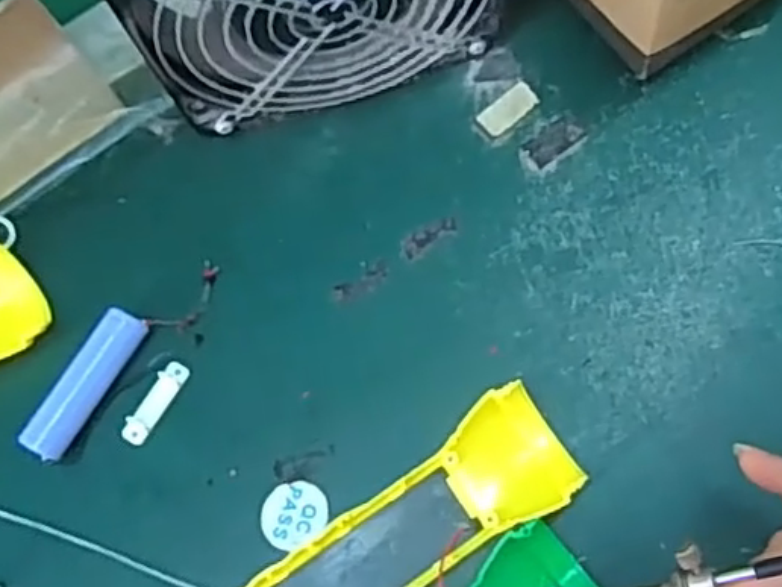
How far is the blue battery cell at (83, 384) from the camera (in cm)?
39.2
